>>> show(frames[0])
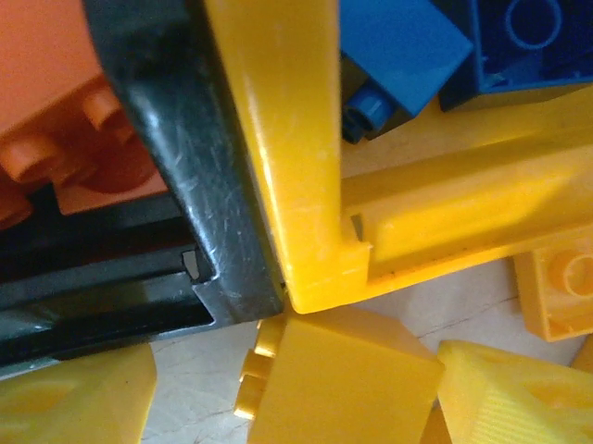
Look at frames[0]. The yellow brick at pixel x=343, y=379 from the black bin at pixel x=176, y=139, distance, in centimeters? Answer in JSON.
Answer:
{"value_cm": 6.6}
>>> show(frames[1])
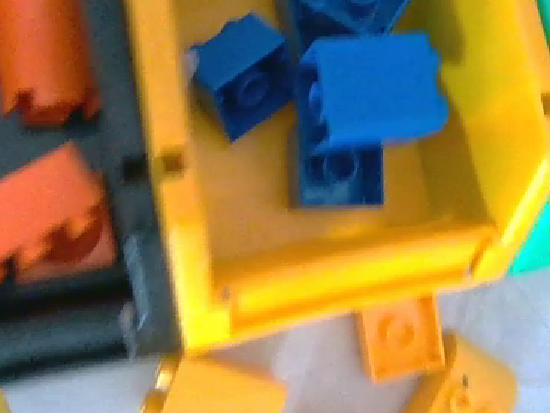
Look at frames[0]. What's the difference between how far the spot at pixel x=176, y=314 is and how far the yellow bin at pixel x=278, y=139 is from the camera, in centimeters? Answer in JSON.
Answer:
{"value_cm": 3.8}
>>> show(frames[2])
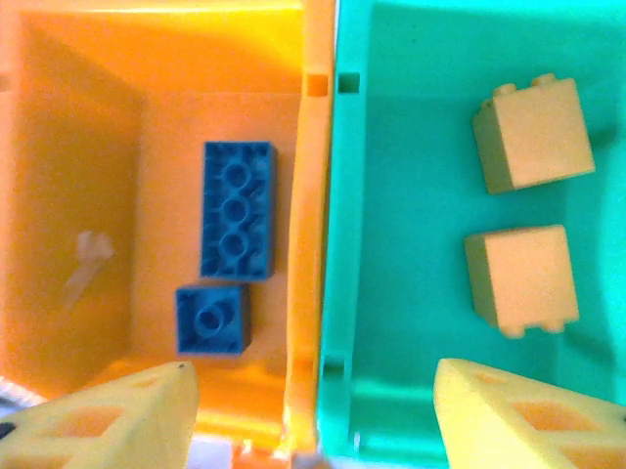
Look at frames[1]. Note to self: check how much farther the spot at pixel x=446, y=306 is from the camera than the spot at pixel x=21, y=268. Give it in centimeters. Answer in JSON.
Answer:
{"value_cm": 5.3}
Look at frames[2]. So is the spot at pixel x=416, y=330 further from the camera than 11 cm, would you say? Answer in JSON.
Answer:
{"value": true}
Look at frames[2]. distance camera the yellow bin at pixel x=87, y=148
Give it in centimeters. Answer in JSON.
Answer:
{"value_cm": 16.4}
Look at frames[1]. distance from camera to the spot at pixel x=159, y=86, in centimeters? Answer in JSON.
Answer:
{"value_cm": 14.8}
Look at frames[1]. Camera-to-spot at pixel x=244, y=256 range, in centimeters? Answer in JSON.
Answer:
{"value_cm": 21.4}
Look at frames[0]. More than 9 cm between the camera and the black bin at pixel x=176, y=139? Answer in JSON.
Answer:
{"value": false}
